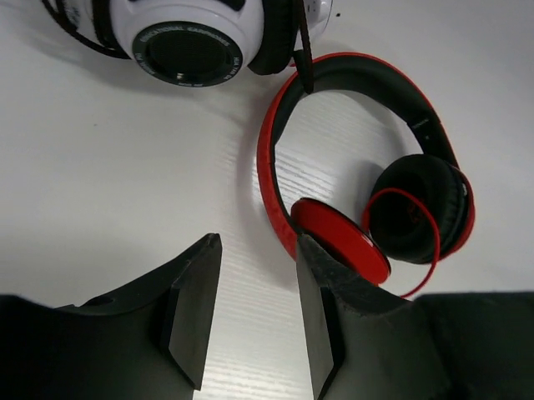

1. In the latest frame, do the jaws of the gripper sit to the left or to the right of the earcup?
Left
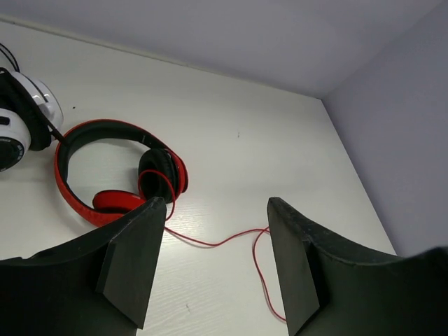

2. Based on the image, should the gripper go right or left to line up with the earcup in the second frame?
Left
